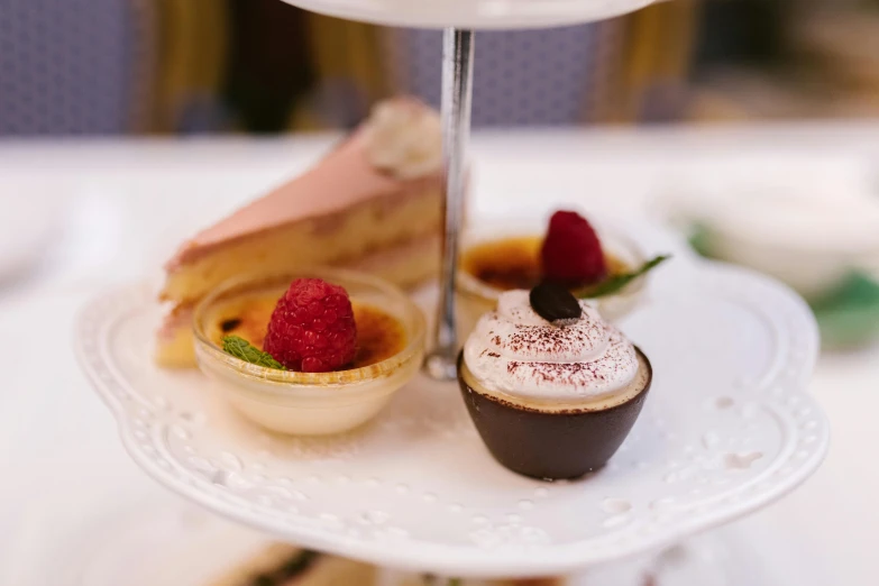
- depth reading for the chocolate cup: 30.6 cm
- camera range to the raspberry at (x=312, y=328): 31.4 cm
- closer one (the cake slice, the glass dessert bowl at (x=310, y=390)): the glass dessert bowl
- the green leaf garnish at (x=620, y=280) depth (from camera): 35.5 cm
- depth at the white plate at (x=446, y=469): 32.0 cm
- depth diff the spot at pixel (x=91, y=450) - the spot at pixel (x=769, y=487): 9.2 cm
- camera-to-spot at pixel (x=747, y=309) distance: 39.6 cm
